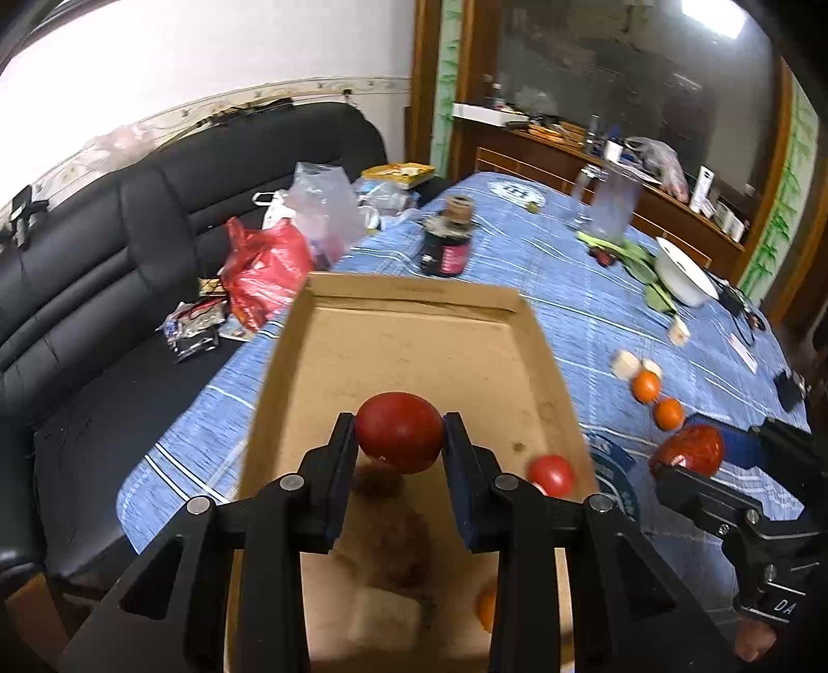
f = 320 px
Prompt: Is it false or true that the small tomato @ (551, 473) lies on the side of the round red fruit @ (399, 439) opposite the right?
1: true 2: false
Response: 2

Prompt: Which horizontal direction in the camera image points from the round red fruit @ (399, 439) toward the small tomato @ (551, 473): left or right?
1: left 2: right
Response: 2

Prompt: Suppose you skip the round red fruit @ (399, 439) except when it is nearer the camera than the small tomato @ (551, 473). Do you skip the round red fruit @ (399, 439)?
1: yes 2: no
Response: 2

